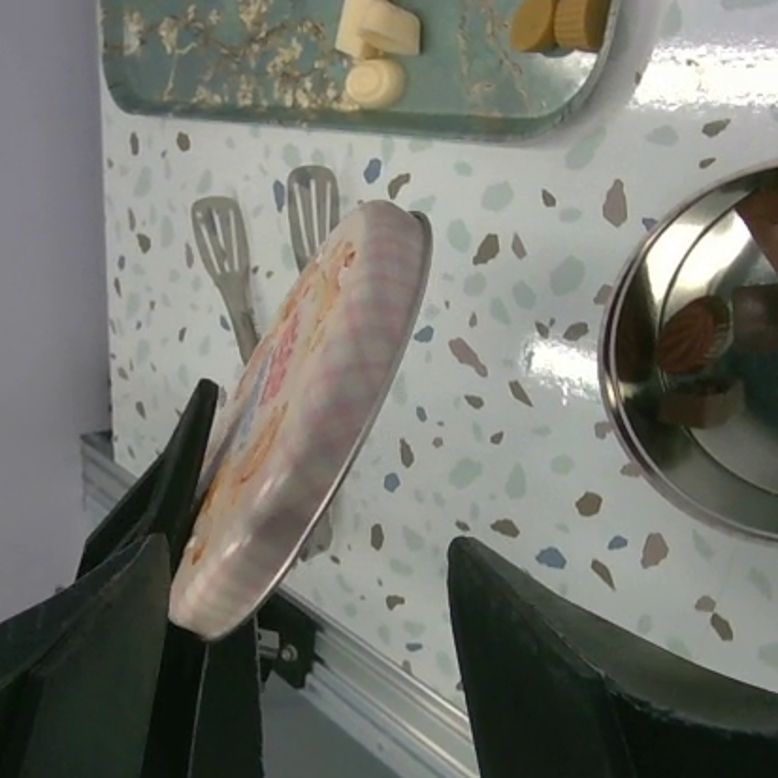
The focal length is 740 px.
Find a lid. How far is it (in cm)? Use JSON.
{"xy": [319, 375], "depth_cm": 15.5}
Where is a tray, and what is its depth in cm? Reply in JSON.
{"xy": [234, 61], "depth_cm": 50.5}
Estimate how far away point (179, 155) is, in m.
0.585
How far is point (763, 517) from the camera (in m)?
0.288
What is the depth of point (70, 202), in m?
0.729
